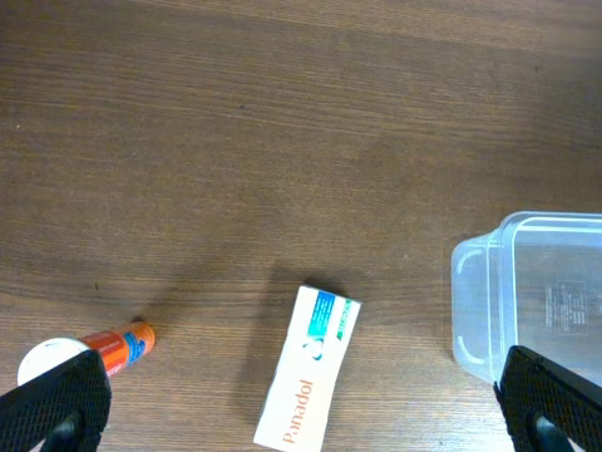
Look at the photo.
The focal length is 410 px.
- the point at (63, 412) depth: 0.079 meters
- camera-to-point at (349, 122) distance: 0.375 meters
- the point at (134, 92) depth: 0.359 meters
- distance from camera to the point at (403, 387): 0.342 meters
